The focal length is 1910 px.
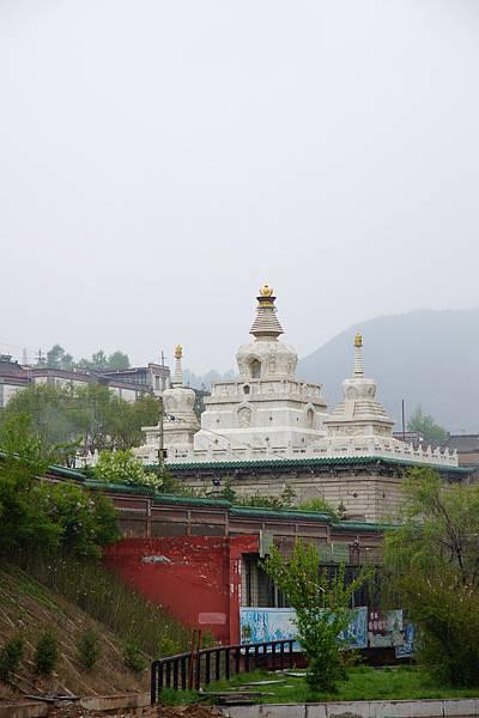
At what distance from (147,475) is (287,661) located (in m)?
14.8

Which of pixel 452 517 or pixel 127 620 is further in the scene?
pixel 452 517

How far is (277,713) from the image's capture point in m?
36.8

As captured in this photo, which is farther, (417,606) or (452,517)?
(452,517)

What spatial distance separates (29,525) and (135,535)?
28.8 feet

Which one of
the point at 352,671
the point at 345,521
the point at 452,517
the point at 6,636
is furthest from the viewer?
the point at 345,521

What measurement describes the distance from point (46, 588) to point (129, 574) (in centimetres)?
547

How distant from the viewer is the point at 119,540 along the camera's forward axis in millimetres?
50969

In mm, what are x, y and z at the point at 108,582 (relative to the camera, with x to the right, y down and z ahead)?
(-3371, 5742, 49062)

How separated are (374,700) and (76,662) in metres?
6.70

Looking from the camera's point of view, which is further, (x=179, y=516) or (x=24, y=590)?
(x=179, y=516)

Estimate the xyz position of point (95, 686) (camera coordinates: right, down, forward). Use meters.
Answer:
(-3.04, 6.91, 40.25)

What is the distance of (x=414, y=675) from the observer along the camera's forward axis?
152ft

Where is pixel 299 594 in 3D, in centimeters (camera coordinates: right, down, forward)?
(133, 517, 4191)

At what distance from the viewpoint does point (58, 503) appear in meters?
48.2

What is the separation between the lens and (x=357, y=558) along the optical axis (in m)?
61.8

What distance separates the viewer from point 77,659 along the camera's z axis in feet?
134

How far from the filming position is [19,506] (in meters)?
44.8

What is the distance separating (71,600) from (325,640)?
795 centimetres

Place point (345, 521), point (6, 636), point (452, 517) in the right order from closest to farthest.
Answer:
point (6, 636) < point (452, 517) < point (345, 521)

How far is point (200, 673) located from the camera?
43344 mm

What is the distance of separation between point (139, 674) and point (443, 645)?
683 centimetres

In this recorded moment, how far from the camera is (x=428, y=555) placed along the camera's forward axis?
191 ft
